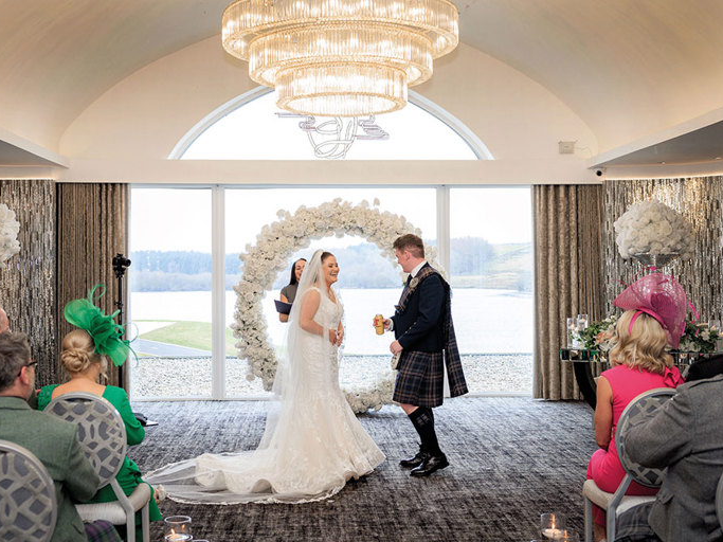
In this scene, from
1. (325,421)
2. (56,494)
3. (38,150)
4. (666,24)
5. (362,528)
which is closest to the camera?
(56,494)

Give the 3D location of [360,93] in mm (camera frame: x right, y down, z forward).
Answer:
(-7, -1207, 5164)

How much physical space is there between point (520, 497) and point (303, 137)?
5409 mm

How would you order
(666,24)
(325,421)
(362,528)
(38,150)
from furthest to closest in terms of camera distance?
1. (38,150)
2. (666,24)
3. (325,421)
4. (362,528)

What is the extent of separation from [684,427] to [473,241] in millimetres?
6715

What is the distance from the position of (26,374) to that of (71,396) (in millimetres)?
560

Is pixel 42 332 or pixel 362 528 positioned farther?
pixel 42 332

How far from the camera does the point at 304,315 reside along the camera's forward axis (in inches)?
211

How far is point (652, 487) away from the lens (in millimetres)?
3139

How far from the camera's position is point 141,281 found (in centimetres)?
887

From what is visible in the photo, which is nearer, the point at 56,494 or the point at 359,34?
the point at 56,494

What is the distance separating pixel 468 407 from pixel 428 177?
2.64 metres

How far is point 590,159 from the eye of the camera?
8783 mm

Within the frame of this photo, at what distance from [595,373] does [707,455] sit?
662 cm

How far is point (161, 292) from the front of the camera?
351 inches

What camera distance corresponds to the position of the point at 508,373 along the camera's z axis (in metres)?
9.08

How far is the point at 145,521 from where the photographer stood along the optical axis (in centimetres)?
354

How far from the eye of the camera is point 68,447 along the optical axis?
8.01 ft

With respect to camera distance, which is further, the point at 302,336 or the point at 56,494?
the point at 302,336

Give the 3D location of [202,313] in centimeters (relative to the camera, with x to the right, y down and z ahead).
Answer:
(-187, 50, 891)

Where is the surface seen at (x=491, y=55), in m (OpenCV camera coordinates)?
(1.55, -2.56, 9.03)

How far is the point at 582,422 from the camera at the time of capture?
291 inches

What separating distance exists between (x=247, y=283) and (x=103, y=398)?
459 centimetres
